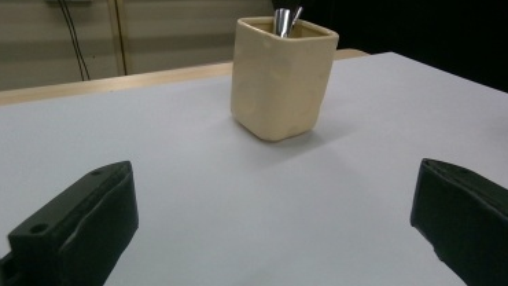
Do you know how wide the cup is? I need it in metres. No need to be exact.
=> 0.10 meters
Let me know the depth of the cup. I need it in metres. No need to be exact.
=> 0.27 meters
